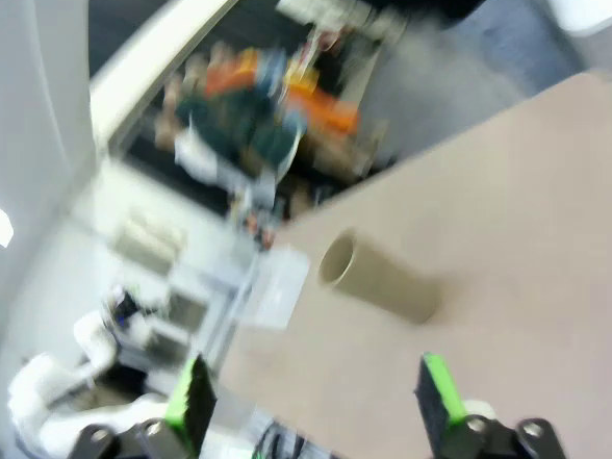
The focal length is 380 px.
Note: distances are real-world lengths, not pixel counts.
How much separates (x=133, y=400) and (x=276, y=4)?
5.629 meters

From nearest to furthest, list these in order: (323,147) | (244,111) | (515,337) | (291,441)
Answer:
(515,337), (291,441), (244,111), (323,147)

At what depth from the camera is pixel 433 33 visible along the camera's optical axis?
10.949 ft

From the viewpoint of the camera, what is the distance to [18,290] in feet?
10.741

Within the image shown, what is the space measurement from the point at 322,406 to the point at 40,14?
88.70 inches

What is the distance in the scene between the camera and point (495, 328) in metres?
0.400

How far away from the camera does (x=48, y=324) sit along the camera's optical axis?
3314 millimetres

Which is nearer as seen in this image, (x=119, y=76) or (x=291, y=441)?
(x=291, y=441)

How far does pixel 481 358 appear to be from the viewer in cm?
39.6

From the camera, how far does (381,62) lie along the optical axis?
4.366m

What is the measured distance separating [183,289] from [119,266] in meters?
0.787

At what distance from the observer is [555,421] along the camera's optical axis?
271mm

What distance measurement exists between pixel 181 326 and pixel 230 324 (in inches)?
22.24

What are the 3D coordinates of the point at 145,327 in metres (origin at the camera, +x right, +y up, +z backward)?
(-1.780, -1.065, -3.805)

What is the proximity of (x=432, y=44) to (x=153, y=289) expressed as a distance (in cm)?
390.5

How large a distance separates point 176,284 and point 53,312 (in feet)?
4.827

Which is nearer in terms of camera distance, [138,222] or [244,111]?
[244,111]

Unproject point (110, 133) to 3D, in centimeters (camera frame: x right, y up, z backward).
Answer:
(-219.8, 109.8, -377.1)

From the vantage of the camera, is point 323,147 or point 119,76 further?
point 119,76

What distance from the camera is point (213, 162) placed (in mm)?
2410

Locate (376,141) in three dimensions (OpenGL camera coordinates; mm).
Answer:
(625, 794, -3267)

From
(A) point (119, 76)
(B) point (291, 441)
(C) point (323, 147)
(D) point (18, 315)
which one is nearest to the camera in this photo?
(B) point (291, 441)

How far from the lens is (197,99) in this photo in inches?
80.14
